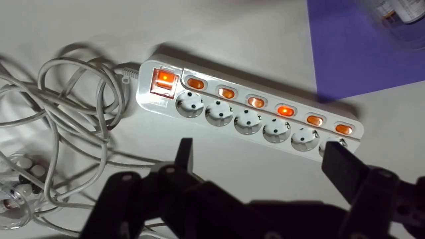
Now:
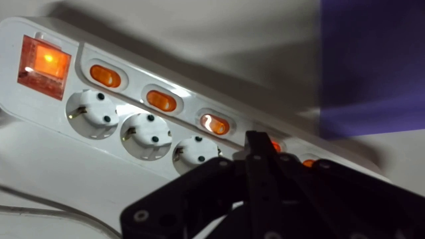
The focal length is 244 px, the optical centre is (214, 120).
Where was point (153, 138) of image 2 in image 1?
[220, 114]
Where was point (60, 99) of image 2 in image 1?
[172, 98]
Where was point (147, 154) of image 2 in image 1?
[218, 123]
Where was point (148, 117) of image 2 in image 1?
[216, 102]
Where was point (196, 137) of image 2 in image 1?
[245, 110]
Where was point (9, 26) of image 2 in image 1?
[147, 64]
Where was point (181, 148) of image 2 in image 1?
[236, 117]
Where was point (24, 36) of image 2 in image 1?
[154, 68]
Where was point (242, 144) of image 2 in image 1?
[272, 111]
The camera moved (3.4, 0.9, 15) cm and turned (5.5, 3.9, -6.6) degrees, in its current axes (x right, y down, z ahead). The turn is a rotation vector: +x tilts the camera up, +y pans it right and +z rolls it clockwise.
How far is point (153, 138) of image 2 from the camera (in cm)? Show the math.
Same point in image 1: (220, 114)
Lens distortion: small
Corrected for the turn = (220, 114) rotated by (-5.5, -3.9, 6.6) degrees = (203, 137)
Parallax in x = 203 - 153 = 50 px
Pixels from centre = 203 - 214 = -11 px
Depth = (focal length * move right - pixels from centre * move ahead) / parallax = (244 * 3.4 - (-11) * 15) / 50 = (829.6 - (-165)) / 50 = 994.6 / 50 = 19.9 cm
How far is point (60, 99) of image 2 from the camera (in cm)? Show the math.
Same point in image 1: (172, 98)
Lens distortion: small
Corrected for the turn = (172, 98) rotated by (-5.5, -3.9, 6.6) degrees = (156, 116)
Parallax in x = 156 - 60 = 96 px
Pixels from centre = 156 - 214 = -58 px
Depth = (focal length * move right - pixels from centre * move ahead) / parallax = (244 * 3.4 - (-58) * 15) / 96 = (829.6 - (-870)) / 96 = 1699.6 / 96 = 17.7 cm
